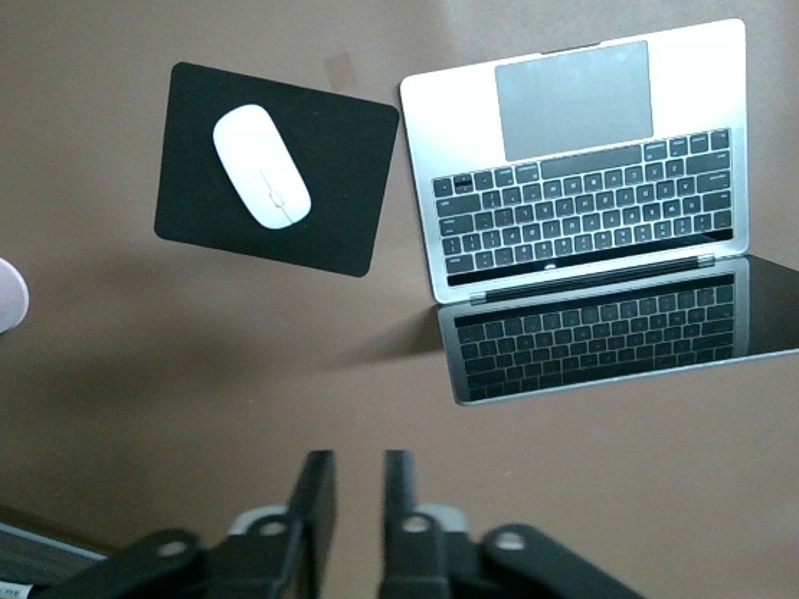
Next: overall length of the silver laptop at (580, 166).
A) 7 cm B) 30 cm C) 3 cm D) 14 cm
B) 30 cm

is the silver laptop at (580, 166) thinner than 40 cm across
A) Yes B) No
A) Yes

